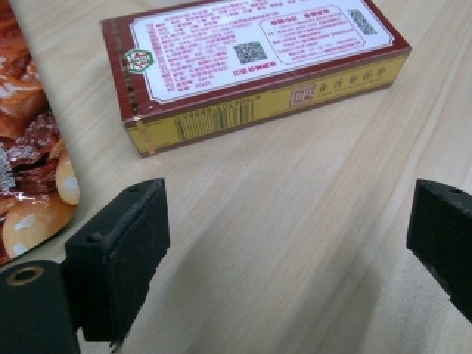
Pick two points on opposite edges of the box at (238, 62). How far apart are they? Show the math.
True span ~ 12.0 cm
Edges: (117, 89), (395, 28)
Span in the image = sqrt((395 - 117)**2 + (89 - 28)**2) = 285 px
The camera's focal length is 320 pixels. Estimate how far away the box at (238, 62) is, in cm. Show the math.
Depth = focal length * true span / span in the image = 320 * 12.0 / 285 = 13.5 cm
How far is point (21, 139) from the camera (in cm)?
12.7
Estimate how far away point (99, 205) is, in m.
0.126
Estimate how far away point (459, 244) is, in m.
0.074
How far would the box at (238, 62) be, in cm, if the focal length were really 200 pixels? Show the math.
Depth = focal length * true span / span in the image = 200 * 12.0 / 285 = 8.4 cm
